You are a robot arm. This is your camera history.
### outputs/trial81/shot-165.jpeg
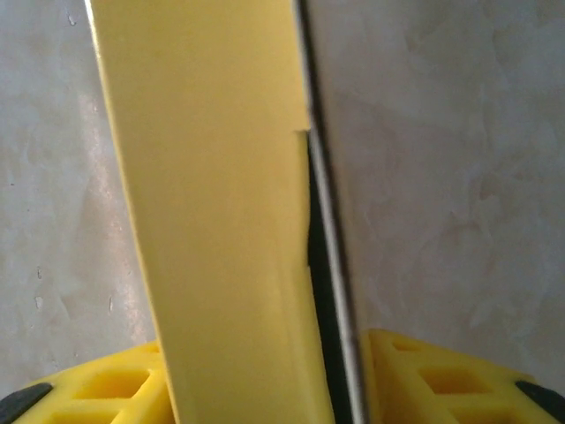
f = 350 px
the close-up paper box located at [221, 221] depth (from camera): 0.05 meters
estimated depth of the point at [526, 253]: 0.19 meters
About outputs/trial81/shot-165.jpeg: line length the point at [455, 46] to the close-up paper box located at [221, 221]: 0.18 meters
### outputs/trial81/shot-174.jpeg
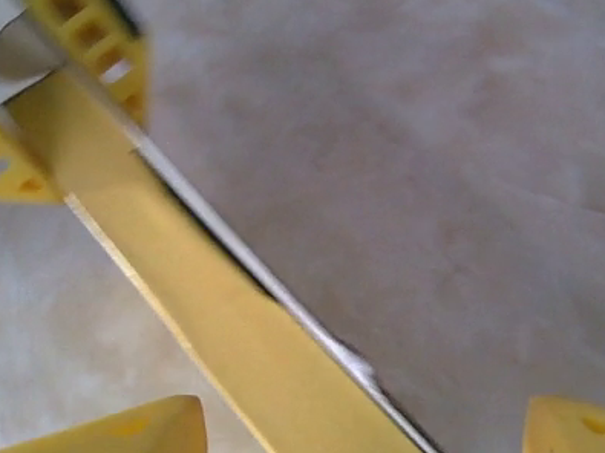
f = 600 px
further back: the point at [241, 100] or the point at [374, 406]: the point at [241, 100]
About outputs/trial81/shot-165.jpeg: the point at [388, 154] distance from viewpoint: 0.18 meters
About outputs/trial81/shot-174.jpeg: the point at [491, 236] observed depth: 0.32 meters
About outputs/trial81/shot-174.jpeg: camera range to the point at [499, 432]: 0.27 meters
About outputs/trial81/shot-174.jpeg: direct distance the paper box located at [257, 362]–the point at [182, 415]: 0.08 meters
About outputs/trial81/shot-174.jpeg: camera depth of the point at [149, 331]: 0.33 meters
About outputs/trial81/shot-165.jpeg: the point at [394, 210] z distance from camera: 0.19 meters
